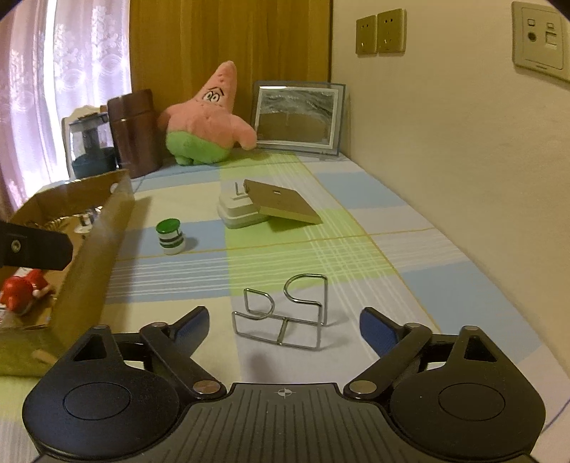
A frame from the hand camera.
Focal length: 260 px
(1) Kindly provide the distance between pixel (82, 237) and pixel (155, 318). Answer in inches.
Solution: 8.1
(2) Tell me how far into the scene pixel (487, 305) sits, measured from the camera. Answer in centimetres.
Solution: 22.0
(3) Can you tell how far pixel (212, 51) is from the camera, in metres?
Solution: 0.493
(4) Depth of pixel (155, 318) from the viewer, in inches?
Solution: 8.6
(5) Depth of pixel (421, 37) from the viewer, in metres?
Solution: 0.268
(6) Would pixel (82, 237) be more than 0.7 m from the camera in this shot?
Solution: Nope.
